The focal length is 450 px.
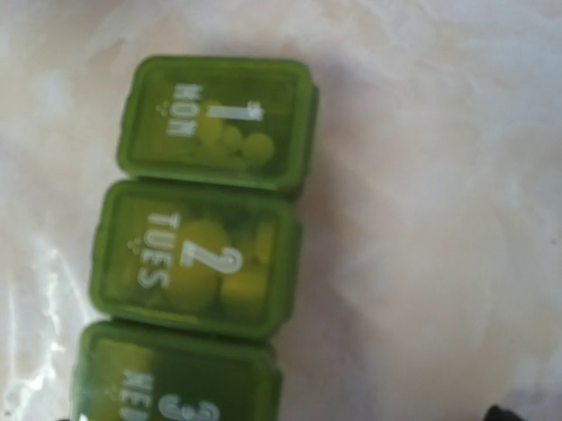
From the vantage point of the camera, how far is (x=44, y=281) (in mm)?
116

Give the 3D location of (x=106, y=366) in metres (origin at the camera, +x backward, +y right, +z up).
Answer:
(-0.082, -0.033, -0.031)

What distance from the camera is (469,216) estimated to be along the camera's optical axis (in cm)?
10.4

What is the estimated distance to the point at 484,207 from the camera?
0.104m

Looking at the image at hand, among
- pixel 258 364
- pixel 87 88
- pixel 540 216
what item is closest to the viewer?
pixel 258 364

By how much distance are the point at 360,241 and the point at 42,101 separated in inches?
4.05

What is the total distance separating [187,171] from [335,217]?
38 mm

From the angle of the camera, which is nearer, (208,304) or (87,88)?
(208,304)

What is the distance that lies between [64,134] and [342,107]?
3.14 inches

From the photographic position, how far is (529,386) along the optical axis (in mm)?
95

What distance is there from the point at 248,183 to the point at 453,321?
0.058 metres

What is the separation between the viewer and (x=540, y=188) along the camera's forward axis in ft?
0.335

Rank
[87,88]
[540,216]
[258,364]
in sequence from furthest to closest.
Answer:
1. [87,88]
2. [540,216]
3. [258,364]

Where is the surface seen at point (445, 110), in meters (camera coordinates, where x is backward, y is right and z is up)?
(-0.109, 0.043, 0.026)

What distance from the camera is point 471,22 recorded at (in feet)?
0.367

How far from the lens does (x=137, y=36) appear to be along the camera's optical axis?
0.411 feet

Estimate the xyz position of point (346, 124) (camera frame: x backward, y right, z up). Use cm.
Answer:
(-11.2, 1.8, 2.2)

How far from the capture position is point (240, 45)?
12.0 cm

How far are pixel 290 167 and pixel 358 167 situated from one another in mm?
29

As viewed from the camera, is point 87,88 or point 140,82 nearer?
point 140,82

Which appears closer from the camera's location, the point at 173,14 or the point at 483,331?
the point at 483,331

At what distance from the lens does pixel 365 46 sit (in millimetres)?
115

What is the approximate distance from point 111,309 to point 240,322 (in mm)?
26
